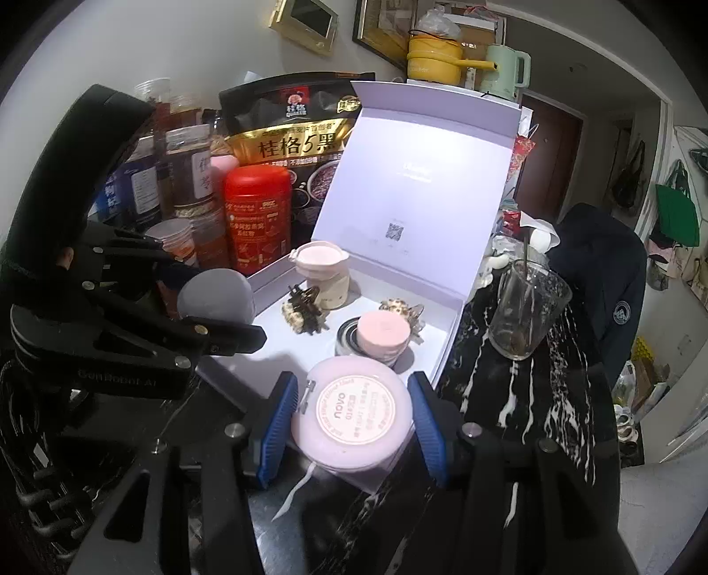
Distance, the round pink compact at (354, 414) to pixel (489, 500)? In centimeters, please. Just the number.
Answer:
6.9
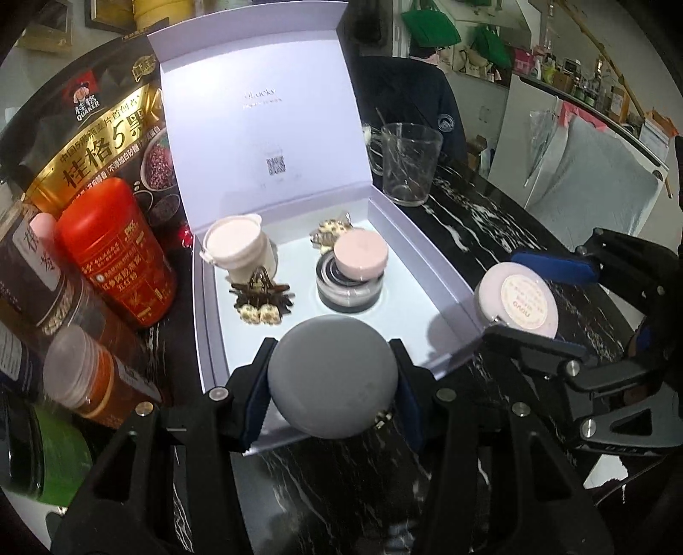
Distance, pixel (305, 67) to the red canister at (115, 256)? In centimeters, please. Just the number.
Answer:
28.8
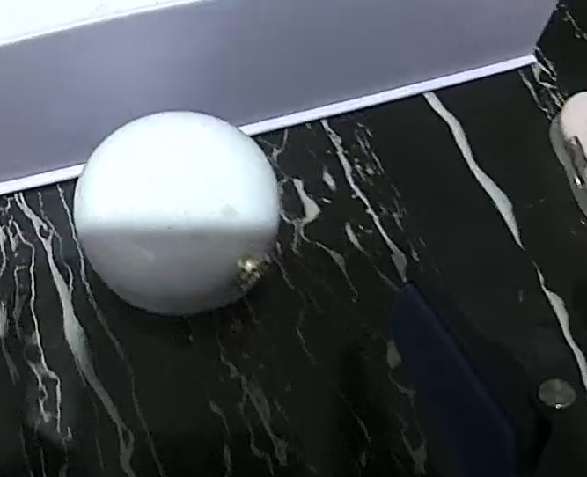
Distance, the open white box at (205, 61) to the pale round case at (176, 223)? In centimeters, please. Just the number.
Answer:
4.7
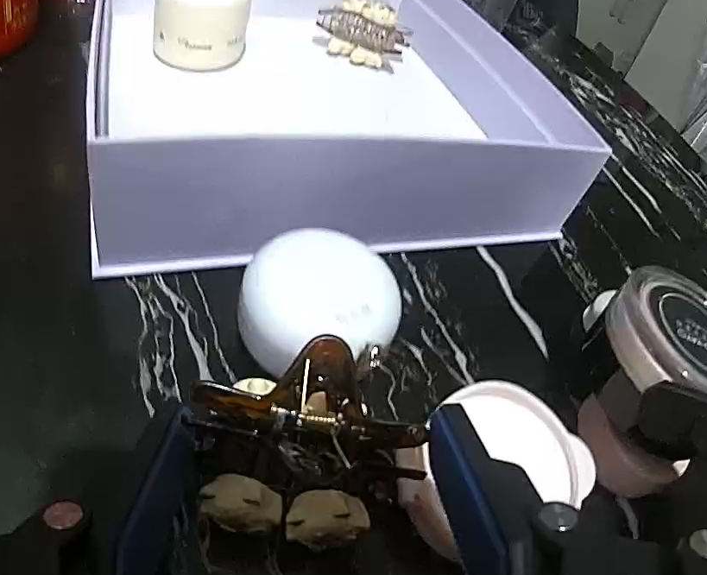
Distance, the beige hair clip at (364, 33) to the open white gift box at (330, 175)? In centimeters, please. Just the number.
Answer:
17.3
